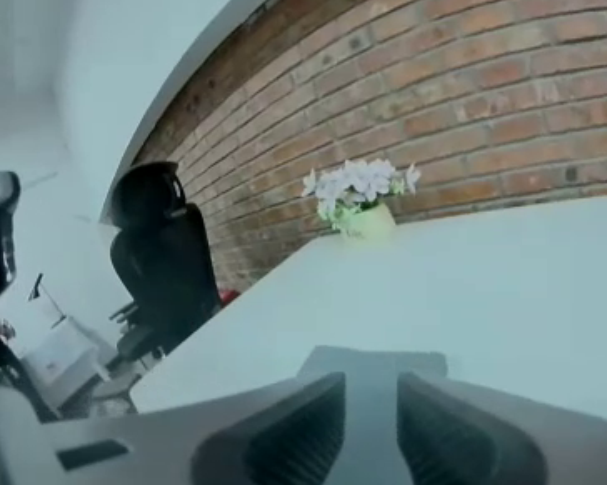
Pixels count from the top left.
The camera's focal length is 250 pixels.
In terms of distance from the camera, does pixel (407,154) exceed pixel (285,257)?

no

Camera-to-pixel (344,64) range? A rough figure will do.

about 0.54 metres

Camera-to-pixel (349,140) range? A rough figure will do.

about 0.62 metres

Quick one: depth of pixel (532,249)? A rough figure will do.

about 0.27 metres

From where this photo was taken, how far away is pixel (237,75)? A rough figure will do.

about 0.75 metres

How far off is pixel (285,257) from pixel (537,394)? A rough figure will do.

about 0.91 metres

